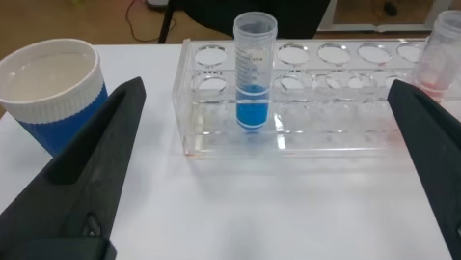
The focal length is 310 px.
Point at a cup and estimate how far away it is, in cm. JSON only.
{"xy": [45, 81], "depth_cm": 25.4}
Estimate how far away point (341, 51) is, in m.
0.278
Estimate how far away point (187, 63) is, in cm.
26.6
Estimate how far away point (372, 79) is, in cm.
25.9
